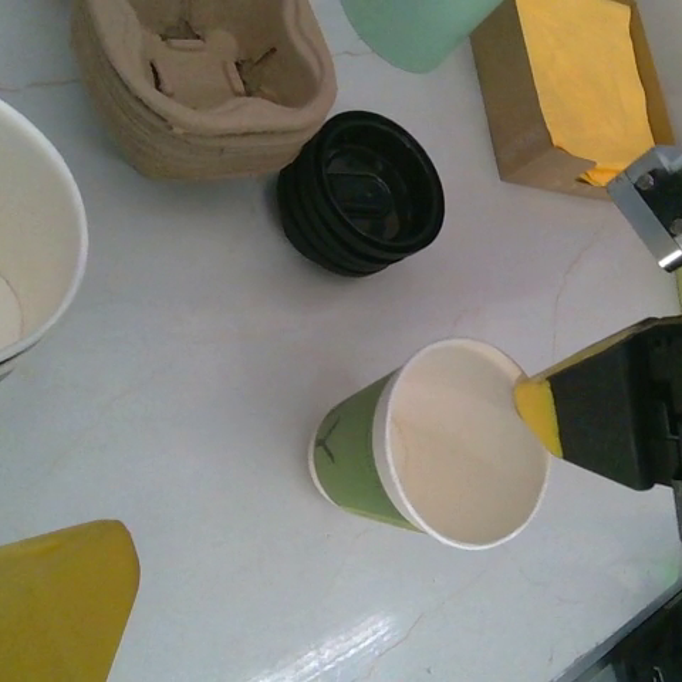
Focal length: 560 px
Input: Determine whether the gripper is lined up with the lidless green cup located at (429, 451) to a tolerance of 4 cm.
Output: nope
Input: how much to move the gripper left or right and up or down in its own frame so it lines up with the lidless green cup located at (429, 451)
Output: Go 0.010 m right and 0.098 m down.
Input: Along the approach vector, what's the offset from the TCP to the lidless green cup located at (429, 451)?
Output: It's 0.158 m.
